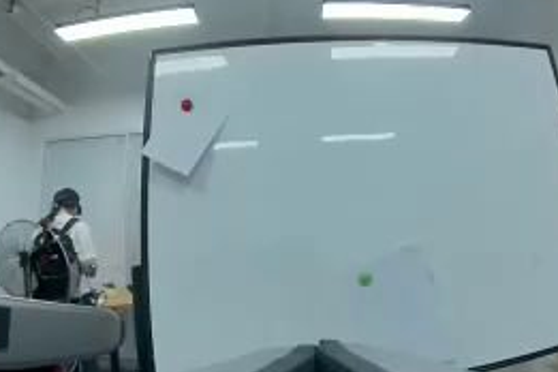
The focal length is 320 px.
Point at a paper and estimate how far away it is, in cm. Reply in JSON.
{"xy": [178, 140], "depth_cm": 72.9}
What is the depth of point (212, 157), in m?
0.727
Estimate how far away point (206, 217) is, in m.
0.703
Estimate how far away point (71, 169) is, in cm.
308.8
